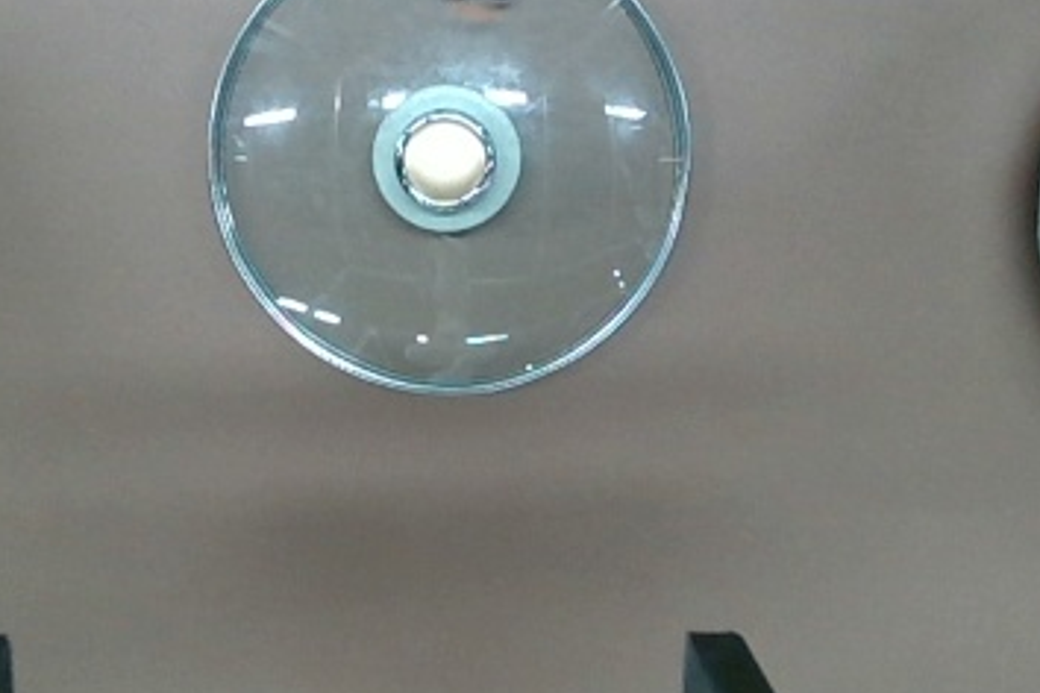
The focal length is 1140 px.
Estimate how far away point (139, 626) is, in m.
0.603
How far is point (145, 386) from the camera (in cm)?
58.9
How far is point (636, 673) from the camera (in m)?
0.597
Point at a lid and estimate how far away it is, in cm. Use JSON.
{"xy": [450, 113], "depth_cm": 53.7}
